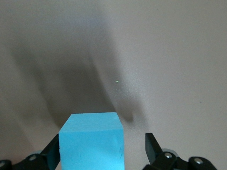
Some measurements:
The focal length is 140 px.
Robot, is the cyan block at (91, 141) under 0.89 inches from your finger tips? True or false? false
